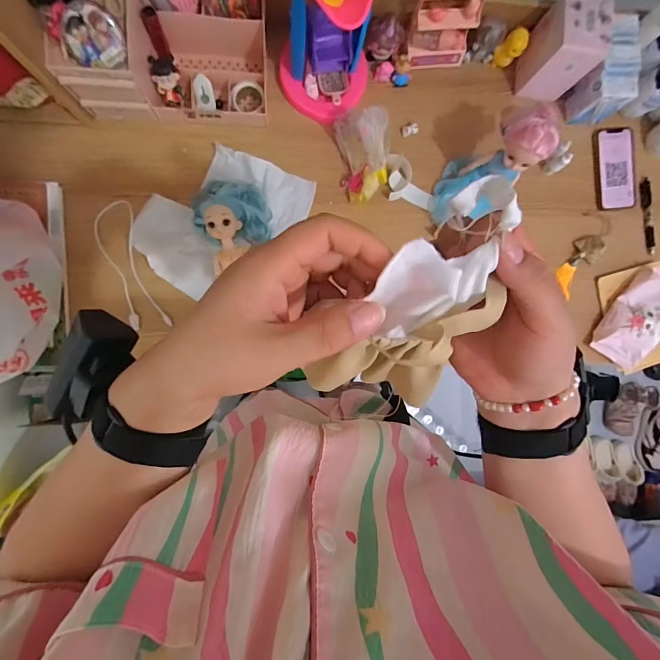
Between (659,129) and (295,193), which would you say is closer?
(295,193)

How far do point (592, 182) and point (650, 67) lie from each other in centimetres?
19.7

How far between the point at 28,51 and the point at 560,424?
0.710m

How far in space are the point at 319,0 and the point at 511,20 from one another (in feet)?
1.342

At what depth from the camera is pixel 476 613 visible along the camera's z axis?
193mm

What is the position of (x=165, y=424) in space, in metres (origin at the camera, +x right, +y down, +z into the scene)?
(-0.093, 0.054, 0.204)

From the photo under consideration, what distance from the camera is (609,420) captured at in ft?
5.139

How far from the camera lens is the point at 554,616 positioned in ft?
0.608

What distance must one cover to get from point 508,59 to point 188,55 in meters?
0.560

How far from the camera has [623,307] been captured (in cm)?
70.8

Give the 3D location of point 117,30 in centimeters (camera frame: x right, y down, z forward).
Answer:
(-27.8, -38.9, 50.0)

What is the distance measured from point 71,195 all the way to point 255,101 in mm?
350

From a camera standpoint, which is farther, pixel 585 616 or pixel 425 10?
pixel 425 10

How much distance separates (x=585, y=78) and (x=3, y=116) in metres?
0.957

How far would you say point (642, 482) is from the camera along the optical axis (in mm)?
1500

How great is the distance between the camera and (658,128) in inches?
28.70

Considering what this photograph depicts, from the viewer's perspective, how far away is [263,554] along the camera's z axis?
7.99 inches

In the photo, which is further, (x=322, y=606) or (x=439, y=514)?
(x=439, y=514)

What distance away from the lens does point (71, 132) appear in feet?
2.021

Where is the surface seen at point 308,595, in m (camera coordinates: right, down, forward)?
(-0.012, 0.143, 0.190)

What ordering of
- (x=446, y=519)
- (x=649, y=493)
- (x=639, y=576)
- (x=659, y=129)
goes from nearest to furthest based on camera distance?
(x=446, y=519) < (x=659, y=129) < (x=639, y=576) < (x=649, y=493)

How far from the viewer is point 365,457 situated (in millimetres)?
292

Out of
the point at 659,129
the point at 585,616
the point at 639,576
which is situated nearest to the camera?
the point at 585,616
